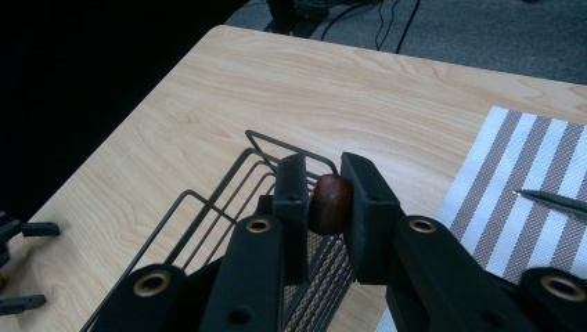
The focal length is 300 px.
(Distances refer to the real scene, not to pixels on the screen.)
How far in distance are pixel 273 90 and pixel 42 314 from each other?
1.312ft

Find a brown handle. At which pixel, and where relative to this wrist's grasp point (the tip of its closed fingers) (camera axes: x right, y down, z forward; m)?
(331, 204), offset (0.003, 0.005, -0.023)

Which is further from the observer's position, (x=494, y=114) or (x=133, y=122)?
(x=133, y=122)

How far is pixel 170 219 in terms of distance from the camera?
1.200ft

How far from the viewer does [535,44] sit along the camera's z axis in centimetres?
100.6

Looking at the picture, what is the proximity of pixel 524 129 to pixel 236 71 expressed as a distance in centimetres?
38.3

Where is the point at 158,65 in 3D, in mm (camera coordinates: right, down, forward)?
(-477, -356, 1064)

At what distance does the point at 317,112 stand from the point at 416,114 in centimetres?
11.4

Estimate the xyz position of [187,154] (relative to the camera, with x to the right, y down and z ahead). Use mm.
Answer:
(-146, -16, 416)

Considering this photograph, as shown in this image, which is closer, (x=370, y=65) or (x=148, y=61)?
(x=370, y=65)

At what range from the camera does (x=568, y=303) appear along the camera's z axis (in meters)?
0.051

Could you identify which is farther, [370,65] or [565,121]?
[370,65]

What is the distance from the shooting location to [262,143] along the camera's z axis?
0.382m

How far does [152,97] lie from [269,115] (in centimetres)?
25.1

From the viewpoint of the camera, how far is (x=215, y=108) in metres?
0.447

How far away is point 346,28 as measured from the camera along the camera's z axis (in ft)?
4.558

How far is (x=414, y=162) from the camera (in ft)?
0.975

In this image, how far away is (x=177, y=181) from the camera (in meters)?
0.395
